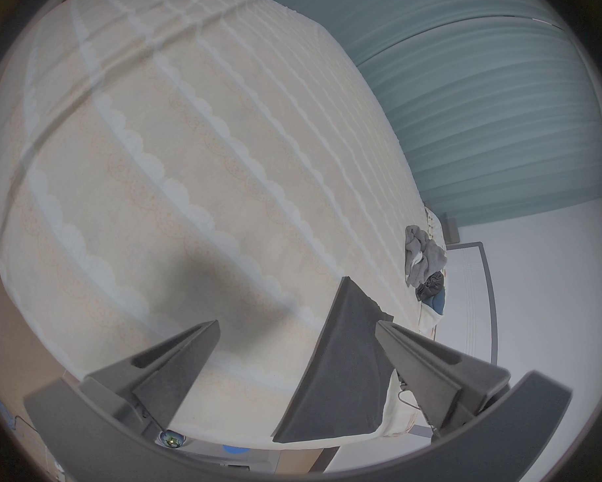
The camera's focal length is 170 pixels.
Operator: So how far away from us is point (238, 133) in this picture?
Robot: Roughly 15.1 centimetres from the viewpoint.
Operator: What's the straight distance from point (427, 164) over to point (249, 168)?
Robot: 160.9 centimetres
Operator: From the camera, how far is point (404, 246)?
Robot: Its depth is about 50.2 centimetres.
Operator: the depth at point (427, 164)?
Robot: The depth is 116.3 centimetres.
